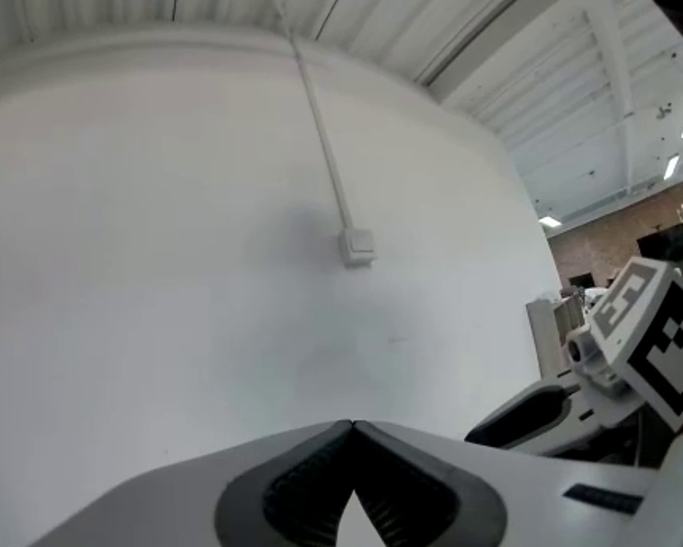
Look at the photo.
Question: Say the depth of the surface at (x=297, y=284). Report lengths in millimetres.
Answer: 550 mm.

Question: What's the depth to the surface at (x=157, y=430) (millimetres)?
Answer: 328 mm.

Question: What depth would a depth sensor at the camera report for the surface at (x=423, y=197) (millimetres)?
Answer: 898 mm.

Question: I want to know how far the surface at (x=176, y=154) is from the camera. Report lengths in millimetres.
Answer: 522 mm.

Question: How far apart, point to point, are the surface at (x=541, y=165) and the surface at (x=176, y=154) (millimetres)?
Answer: 3818 mm.

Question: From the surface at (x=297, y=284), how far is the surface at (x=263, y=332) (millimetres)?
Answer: 133 mm.

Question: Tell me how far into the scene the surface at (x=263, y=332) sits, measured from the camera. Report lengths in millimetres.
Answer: 480 mm.

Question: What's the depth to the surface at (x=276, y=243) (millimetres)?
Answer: 562 mm.

